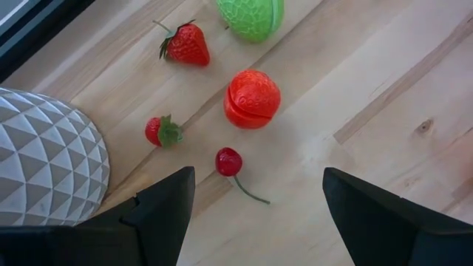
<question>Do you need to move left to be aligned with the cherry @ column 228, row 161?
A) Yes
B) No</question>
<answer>A</answer>
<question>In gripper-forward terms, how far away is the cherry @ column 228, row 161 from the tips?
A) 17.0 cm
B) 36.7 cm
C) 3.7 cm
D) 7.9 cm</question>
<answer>D</answer>
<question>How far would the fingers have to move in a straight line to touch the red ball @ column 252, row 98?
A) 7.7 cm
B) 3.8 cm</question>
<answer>A</answer>
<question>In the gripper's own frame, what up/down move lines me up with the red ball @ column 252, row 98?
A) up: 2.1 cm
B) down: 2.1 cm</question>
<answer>A</answer>
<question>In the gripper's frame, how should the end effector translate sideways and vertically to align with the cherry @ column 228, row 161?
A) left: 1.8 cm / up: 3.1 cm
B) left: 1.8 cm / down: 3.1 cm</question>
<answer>B</answer>
